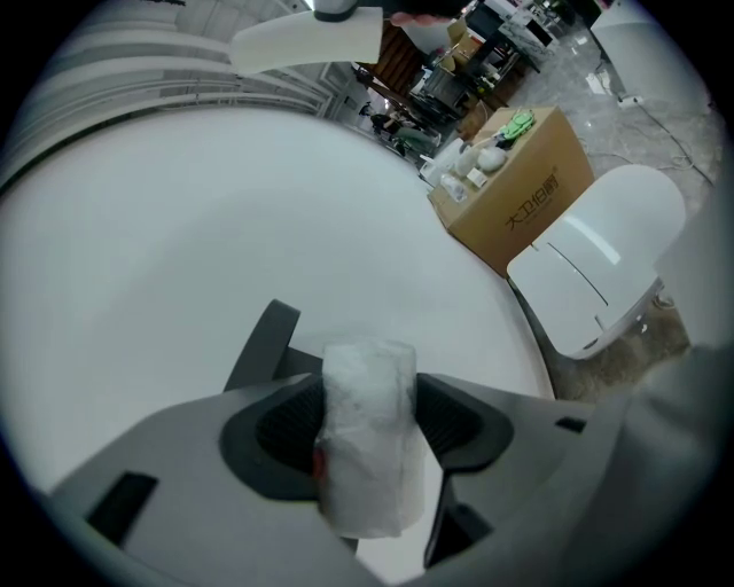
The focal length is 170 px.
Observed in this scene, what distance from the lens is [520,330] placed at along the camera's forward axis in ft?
1.870

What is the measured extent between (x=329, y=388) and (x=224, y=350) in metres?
0.132

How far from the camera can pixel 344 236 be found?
33.0cm

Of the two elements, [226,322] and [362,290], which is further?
[362,290]

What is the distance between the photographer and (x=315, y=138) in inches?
31.87

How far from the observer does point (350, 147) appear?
1036 mm

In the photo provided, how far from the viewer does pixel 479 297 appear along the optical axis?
0.507 m

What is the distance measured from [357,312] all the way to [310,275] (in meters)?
0.084

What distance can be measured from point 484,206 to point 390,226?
51.6 centimetres

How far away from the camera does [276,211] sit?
280mm

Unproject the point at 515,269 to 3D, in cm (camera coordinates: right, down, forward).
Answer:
(51.7, -7.2, 50.2)

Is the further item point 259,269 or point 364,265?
point 364,265

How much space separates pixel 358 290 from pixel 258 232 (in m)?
0.181

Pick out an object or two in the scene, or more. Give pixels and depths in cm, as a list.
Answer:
- soft white toilet paper roll [367,436]: 6.7 cm

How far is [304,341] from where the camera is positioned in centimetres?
18.1

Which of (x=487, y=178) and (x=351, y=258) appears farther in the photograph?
(x=487, y=178)

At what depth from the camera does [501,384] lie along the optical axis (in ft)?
1.016

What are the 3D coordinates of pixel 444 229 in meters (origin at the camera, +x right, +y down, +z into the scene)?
(0.361, -0.291, 0.766)
